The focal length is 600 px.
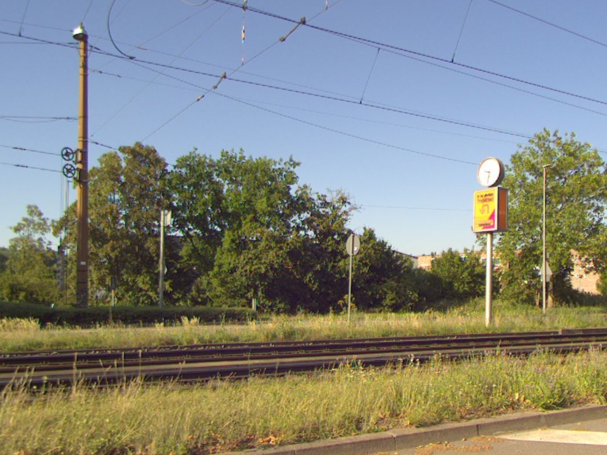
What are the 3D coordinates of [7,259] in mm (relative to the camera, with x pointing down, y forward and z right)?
(2691, 51849, -25361)

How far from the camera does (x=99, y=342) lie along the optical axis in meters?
12.4

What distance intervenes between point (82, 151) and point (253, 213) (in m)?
21.4

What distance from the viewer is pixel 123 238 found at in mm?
40707

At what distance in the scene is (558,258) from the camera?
43.4 metres

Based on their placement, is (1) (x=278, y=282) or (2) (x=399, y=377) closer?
(2) (x=399, y=377)

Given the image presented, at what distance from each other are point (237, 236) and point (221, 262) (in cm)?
217

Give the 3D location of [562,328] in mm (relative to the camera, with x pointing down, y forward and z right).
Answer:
(3136, 19150, 8335)

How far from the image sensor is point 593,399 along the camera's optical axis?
668cm

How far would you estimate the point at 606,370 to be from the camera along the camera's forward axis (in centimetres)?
837

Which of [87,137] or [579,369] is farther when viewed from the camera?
[87,137]

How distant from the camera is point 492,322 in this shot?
60.9 ft

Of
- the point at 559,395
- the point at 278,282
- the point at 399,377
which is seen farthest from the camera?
the point at 278,282

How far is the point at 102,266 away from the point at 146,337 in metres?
30.8

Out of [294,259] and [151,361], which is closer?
[151,361]

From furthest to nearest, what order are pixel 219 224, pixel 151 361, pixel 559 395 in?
pixel 219 224 > pixel 151 361 > pixel 559 395

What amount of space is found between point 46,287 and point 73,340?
119 ft

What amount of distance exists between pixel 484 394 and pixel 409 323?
34.1 feet

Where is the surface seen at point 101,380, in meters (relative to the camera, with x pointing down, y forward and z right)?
(2.08, 8.46, -2.87)

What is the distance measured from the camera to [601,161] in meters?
47.3

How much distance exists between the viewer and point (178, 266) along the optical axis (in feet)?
141

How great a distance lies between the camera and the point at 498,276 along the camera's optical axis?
162 feet

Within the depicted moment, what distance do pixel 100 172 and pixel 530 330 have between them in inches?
1205
